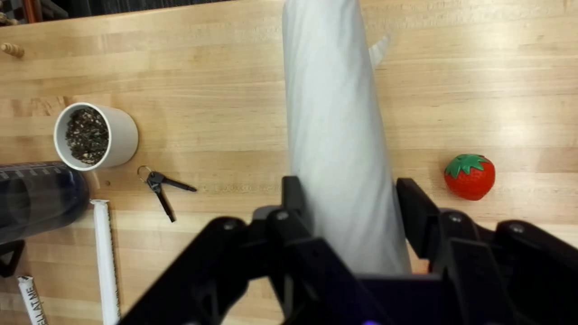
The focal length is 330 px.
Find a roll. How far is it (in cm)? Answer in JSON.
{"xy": [337, 154], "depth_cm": 15.2}
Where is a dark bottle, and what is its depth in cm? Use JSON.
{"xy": [43, 186], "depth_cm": 39.1}
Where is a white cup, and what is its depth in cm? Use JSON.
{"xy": [123, 132], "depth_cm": 40.1}
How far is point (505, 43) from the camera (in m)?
0.34
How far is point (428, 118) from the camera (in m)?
0.36
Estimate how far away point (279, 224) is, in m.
0.12
